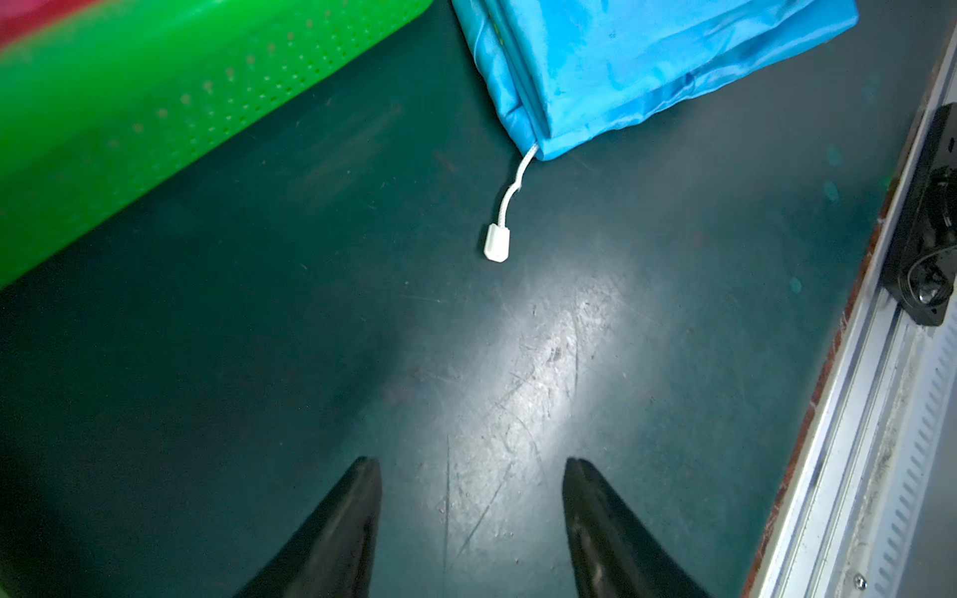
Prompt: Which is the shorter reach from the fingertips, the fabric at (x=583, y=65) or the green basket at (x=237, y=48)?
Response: green basket

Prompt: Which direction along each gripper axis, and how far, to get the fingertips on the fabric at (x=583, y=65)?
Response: right: 2.2 inches; up: 4.3 inches; forward: 5.6 inches

